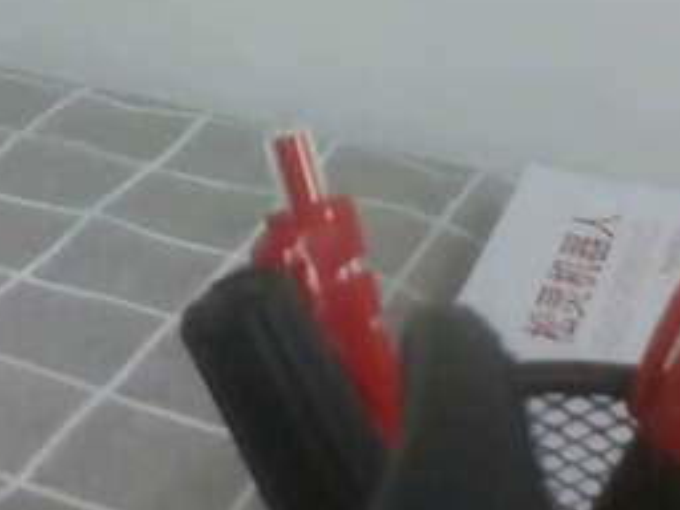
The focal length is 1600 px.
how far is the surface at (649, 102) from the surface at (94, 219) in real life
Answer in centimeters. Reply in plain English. Straight-line distance, the surface at (94, 219) to the surface at (649, 102): 16.1 cm.
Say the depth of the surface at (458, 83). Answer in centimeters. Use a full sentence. The camera is separated from the surface at (458, 83) by 48.2 cm.
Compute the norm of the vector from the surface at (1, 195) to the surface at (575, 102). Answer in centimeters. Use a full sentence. The distance separating the surface at (1, 195) and the surface at (575, 102) is roughly 16.8 cm.
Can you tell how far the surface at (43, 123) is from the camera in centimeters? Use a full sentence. Seen from the camera, the surface at (43, 123) lies at a depth of 48.8 cm.
